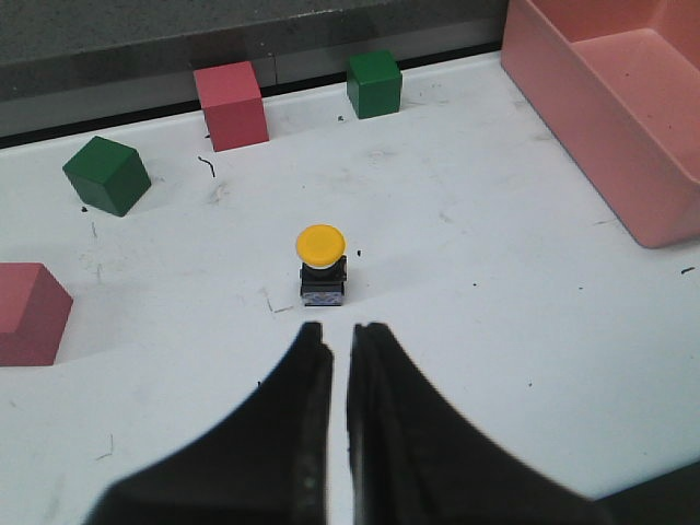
**8 inches — is point x=644, y=442 closer than that to the camera? Write 1 for yes and 0 for no.**
0

**Which is the far one, point x=668, y=98 or point x=371, y=417?**
point x=668, y=98

**Can you estimate how far point x=601, y=409 is from point x=371, y=417?**
roughly 14.9 inches

**How far away does point x=103, y=335 sit from the point where this was shot?**
roughly 17.4 inches

**Compute the depth of point x=37, y=92 in camera coordinates.**
roughly 21.0 inches

**Give the depth of point x=601, y=409 relative to the camera.**
roughly 16.0 inches

**Give me the direct distance from point x=668, y=98 to point x=37, y=92.**
roughly 26.4 inches

